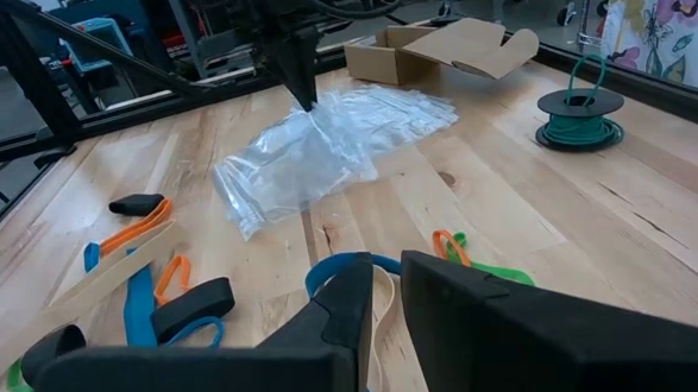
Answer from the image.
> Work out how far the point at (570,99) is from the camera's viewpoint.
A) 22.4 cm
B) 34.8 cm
B
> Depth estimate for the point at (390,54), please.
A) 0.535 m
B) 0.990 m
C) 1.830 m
A
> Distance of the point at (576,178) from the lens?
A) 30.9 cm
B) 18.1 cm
A
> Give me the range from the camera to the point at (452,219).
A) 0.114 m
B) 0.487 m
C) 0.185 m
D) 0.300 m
D
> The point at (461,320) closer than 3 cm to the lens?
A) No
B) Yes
A
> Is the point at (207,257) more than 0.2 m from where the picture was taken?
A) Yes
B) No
A
